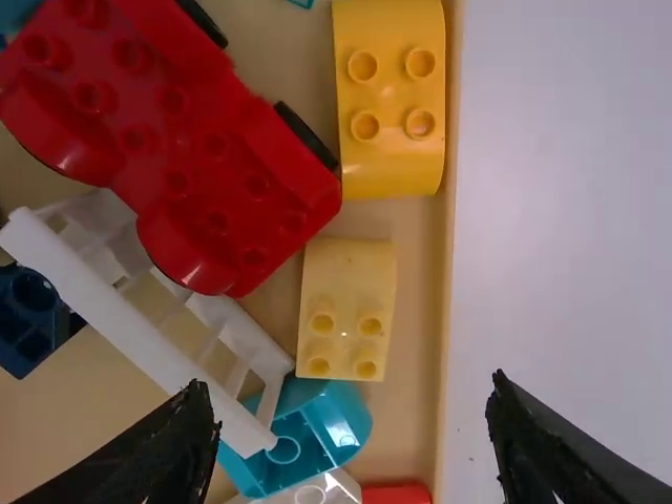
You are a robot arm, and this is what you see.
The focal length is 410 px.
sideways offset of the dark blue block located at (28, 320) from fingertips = 9.7cm to the left
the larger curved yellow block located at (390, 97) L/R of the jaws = right
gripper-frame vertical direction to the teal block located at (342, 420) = down
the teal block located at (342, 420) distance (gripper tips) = 6.3cm
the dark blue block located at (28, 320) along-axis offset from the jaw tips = 3.2cm
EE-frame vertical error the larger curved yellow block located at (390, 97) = 6.2cm up
